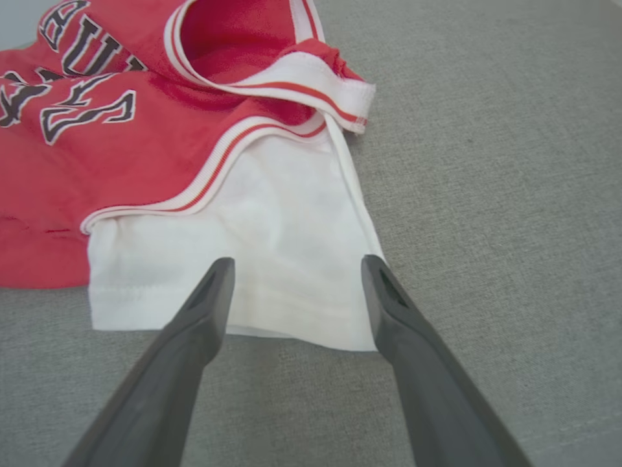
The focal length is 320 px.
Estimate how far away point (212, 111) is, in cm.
18.1
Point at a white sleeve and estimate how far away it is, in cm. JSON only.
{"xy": [258, 228], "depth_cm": 14.6}
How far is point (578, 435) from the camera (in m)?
0.127
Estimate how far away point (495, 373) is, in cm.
13.6
